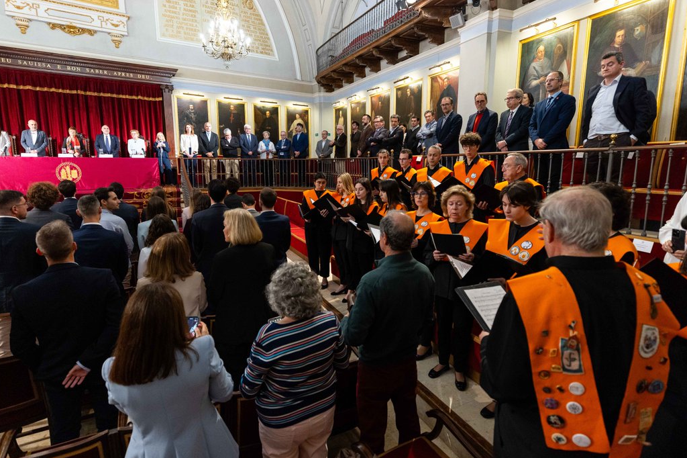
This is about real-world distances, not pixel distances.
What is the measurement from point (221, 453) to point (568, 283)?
1.56 meters

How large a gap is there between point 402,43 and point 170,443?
11.2 metres

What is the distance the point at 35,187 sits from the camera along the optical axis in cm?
343

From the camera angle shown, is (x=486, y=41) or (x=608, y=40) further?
(x=486, y=41)

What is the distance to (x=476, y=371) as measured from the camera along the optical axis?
313 centimetres

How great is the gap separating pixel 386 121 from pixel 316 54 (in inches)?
212

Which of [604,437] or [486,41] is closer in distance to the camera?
[604,437]

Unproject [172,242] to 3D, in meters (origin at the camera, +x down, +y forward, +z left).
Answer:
(0.09, 2.46, 1.15)

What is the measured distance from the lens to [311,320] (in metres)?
1.74

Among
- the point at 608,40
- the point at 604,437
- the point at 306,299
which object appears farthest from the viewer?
the point at 608,40

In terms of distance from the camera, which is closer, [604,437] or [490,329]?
[604,437]

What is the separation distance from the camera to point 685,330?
4.97ft

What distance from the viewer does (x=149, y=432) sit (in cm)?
145

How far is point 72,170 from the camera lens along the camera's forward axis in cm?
792

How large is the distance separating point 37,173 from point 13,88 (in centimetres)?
574

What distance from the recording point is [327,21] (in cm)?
1475

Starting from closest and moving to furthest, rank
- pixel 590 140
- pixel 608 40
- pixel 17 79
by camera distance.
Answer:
pixel 590 140, pixel 608 40, pixel 17 79

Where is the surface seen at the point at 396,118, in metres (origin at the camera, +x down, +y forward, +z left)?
(-2.65, 8.66, -1.27)

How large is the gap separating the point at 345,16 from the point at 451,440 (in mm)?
15392

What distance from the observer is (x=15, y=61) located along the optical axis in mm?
10731

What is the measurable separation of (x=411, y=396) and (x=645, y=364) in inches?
53.0

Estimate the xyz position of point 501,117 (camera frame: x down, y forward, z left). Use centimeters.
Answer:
(-187, 605, -266)

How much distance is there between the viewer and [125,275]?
315 cm
